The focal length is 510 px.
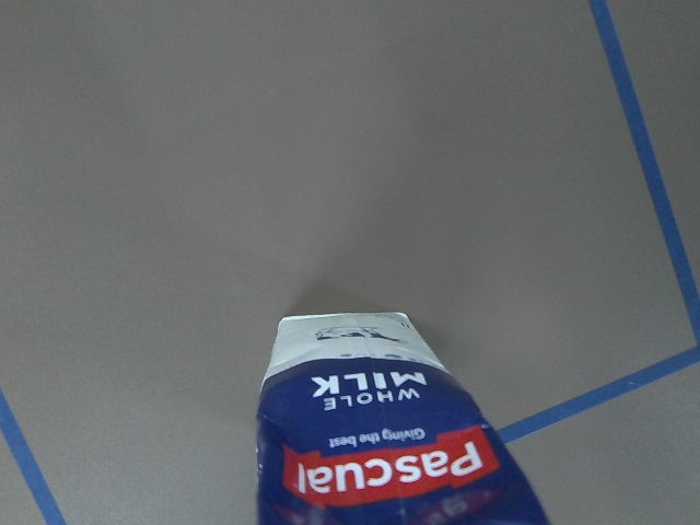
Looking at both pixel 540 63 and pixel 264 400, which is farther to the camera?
pixel 540 63

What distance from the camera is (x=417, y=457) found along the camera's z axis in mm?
138

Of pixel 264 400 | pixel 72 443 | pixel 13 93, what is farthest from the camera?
pixel 72 443

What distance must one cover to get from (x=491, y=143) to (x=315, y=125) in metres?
0.10

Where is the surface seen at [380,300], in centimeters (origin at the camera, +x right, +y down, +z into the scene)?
(1.7, 2.0, 29.9)

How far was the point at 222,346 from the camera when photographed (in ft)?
0.97

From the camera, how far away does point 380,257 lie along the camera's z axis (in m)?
0.30

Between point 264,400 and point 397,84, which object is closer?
point 264,400

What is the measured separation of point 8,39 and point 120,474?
0.25m

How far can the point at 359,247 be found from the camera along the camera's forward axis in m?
0.29

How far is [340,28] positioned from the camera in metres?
0.28

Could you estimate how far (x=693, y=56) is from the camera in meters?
0.30

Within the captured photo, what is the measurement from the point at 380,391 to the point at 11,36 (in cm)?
27.3

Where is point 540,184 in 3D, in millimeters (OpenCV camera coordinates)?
(112, -48, 299)

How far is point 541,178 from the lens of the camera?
0.30m

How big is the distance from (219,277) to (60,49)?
148 millimetres

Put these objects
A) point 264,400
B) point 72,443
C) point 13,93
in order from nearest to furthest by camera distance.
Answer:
1. point 264,400
2. point 13,93
3. point 72,443

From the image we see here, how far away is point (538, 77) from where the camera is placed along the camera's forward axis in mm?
293

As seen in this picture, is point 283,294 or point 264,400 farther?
point 283,294

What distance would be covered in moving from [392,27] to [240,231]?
0.467 feet

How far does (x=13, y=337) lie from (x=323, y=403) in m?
0.22

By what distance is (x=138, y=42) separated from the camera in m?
0.28

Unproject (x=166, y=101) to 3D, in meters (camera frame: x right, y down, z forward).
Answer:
(-0.101, -0.090, 0.279)
